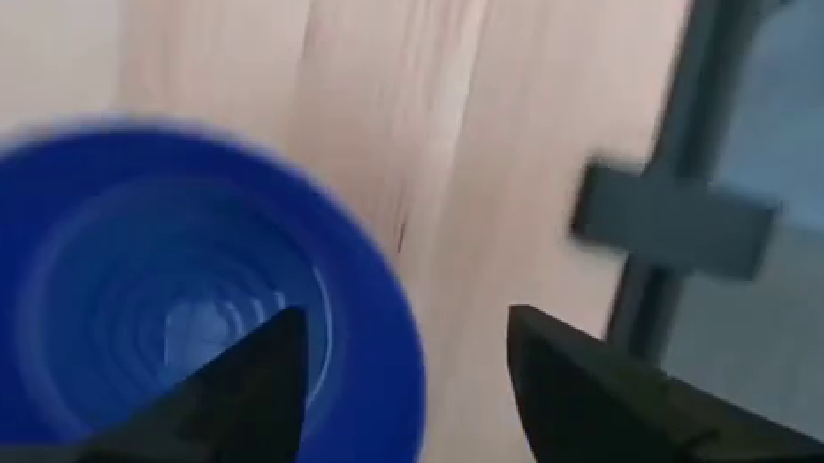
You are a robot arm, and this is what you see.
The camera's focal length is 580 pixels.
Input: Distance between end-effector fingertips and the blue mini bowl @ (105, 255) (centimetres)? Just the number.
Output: 9.8
